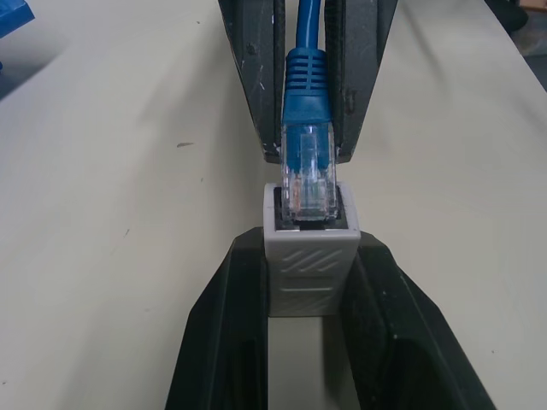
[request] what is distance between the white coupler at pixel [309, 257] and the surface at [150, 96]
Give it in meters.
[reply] Straight-line distance, the white coupler at pixel [309, 257] to the surface at [150, 96]: 0.133 m.
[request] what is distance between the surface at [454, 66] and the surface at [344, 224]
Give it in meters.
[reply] Straight-line distance, the surface at [454, 66] to the surface at [344, 224]: 0.165 m.
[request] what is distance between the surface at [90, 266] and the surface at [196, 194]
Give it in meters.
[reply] Straight-line distance, the surface at [90, 266] to the surface at [196, 194]: 0.042 m.
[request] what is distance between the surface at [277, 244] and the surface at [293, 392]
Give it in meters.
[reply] Straight-line distance, the surface at [277, 244] to the surface at [293, 392]: 0.038 m.
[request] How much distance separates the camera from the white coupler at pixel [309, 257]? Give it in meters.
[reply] The z-distance from the camera to the white coupler at pixel [309, 257] is 0.074 m.
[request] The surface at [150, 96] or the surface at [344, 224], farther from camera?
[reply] In terms of distance to the camera, between the surface at [150, 96] and the surface at [344, 224] the larger belongs to the surface at [150, 96].
